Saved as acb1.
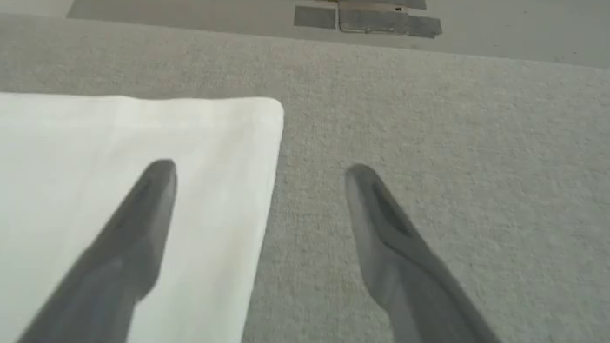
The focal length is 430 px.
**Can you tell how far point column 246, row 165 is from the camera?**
roughly 17.1 cm

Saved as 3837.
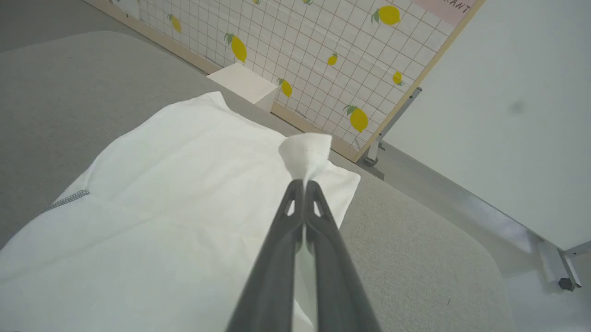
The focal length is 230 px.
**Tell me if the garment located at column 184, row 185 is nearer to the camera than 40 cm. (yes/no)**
yes

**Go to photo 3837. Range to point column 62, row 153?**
roughly 29.7 cm

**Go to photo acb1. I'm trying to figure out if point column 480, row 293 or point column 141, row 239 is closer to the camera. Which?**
point column 141, row 239

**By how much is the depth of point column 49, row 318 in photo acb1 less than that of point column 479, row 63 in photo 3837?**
69.7 cm

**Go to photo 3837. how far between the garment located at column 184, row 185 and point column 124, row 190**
roughly 7.4 cm

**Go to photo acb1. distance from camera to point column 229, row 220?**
roughly 16.1 cm

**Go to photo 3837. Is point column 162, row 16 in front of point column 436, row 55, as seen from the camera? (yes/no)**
no

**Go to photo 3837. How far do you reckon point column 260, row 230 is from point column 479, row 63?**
roughly 93.1 cm

